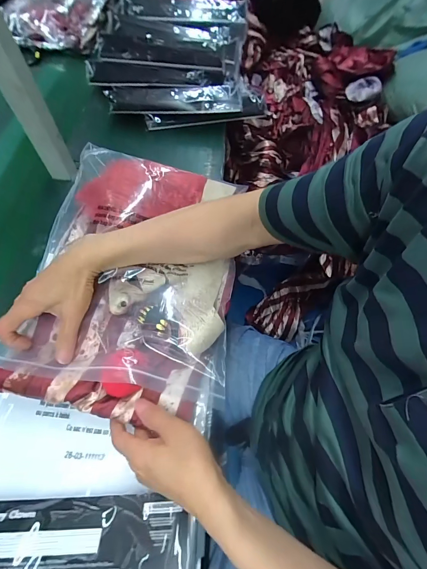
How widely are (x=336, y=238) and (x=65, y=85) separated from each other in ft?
3.419

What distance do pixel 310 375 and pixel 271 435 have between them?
115 millimetres

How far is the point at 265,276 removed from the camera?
1279mm

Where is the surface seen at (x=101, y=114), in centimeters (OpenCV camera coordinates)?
(-27.0, -41.3, 68.5)

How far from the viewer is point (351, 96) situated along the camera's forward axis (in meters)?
0.932

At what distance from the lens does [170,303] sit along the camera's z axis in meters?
0.375

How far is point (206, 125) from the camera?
0.699 m

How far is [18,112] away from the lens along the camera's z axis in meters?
0.455

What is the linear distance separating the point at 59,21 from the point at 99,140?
442 millimetres

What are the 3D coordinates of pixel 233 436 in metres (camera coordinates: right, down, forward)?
(0.038, 0.277, 0.543)

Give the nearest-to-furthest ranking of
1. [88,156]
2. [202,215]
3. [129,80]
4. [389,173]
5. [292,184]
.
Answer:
1. [389,173]
2. [292,184]
3. [202,215]
4. [88,156]
5. [129,80]

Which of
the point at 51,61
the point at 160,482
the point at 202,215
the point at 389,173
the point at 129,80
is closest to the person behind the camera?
the point at 389,173

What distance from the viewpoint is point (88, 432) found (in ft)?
1.251

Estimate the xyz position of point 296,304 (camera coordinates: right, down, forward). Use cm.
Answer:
(34.4, 8.0, 118.9)

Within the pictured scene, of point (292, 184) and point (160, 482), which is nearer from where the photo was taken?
point (160, 482)

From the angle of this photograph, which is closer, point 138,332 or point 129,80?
point 138,332

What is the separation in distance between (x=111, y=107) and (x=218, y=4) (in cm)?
35.5

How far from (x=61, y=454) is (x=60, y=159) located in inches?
19.28

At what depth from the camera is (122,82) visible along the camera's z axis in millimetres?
678

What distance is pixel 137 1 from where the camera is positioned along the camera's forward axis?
65.5cm

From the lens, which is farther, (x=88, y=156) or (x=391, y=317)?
(x=88, y=156)

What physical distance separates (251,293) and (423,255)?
3.666ft

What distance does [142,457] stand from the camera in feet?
0.973
